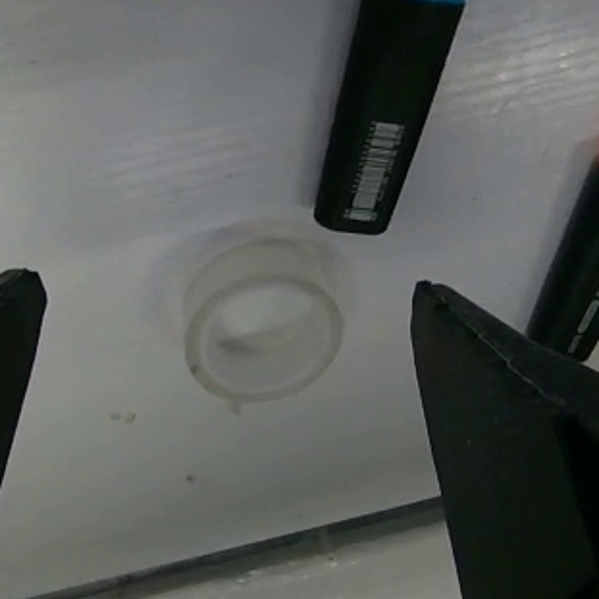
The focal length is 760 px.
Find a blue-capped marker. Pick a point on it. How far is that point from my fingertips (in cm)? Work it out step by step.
Where the fingertips would meet: pixel (221, 293), depth ≈ 14.9 cm
Blue-capped marker: pixel (388, 95), depth ≈ 20.7 cm
Forward = object depth − fingertip depth = 20.7 − 14.9 = 5.8 cm
Right of the fingertips ≈ 4.3 cm
Down from the fingertips ≈ -4.8 cm
Distance = √(forward² + right² + down²) = √(5.8² + 4.3² + (-4.8)²) = 8.7 cm
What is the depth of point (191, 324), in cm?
25.0
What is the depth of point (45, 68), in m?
0.207
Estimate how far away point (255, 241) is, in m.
0.240
